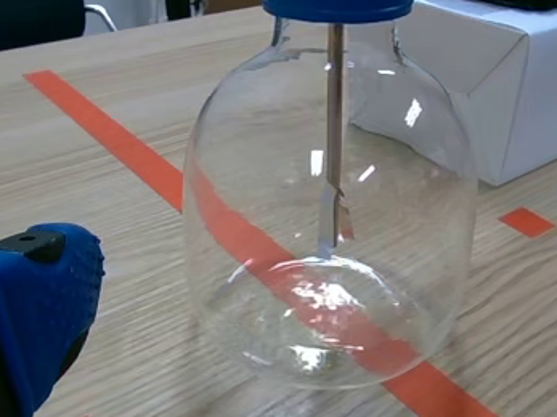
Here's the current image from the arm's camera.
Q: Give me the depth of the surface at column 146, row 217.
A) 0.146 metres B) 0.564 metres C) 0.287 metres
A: C) 0.287 metres
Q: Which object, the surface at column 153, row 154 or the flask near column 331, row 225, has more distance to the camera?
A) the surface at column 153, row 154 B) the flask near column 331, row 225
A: A) the surface at column 153, row 154
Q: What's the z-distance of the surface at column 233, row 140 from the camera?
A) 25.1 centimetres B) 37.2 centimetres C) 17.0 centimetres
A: C) 17.0 centimetres
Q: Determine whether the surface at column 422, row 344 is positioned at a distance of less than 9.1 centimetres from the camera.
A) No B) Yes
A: A) No
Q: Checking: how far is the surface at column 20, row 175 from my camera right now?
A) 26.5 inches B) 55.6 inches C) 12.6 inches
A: C) 12.6 inches
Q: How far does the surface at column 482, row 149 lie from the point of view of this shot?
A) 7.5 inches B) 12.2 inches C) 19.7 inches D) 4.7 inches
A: B) 12.2 inches
